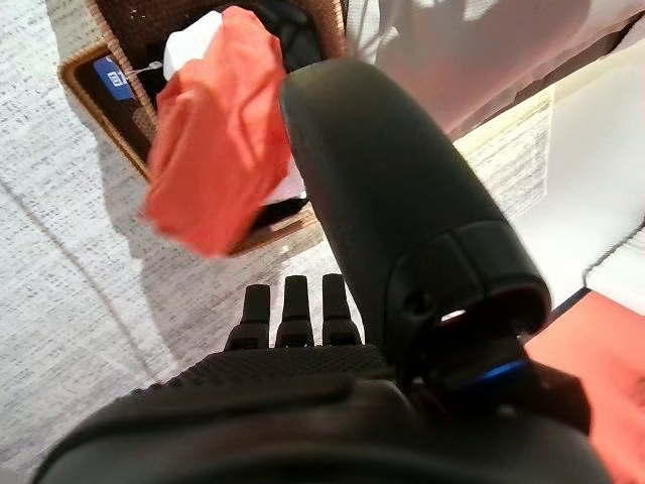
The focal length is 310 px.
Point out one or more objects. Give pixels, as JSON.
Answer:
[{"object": "cloth", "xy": [217, 130]}]

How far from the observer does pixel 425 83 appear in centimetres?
44.6

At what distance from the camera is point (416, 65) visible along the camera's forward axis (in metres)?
0.431

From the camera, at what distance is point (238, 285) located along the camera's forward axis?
3.024 ft

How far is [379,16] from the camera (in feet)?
1.336

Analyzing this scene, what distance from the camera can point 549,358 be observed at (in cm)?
184.9

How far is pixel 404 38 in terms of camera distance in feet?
1.353

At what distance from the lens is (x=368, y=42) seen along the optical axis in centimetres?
42.9
